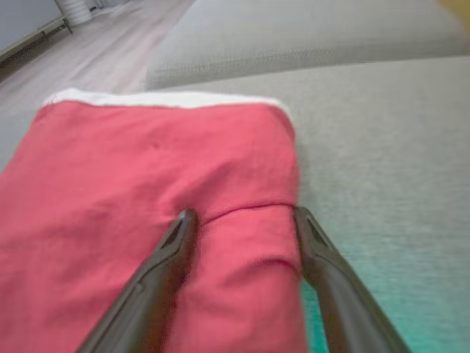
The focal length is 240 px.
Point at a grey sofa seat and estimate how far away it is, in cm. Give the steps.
Position in the image: (248, 37)
Edge pixels: (160, 46), (449, 14)
Apparent size = √((449 - 160)² + (46 - 14)²) = 291 px
True size ≈ 49.2 cm
Distance from the camera = focal length · true size / apparent size = 240 · 49.2 / 291 = 40.6 cm
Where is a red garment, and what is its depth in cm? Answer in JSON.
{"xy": [37, 253], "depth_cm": 8.8}
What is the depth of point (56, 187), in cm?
10.5
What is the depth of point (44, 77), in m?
1.562
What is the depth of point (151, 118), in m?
0.123
